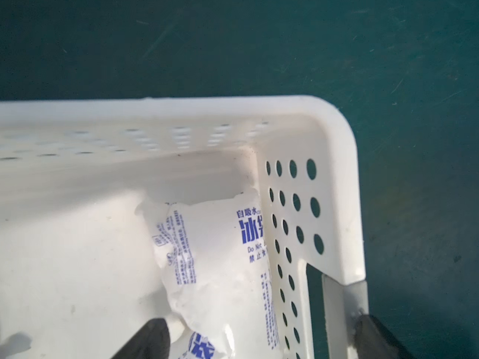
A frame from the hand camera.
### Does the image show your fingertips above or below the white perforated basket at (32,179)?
The fingertips appear below the white perforated basket at (32,179) in the image.

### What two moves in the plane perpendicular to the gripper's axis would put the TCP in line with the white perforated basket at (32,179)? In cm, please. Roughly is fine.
Move 12 centimetres to the left and 3 centimetres up.

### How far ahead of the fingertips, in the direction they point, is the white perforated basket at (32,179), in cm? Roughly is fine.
That'd be 5 centimetres.

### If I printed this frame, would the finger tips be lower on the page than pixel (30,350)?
No.

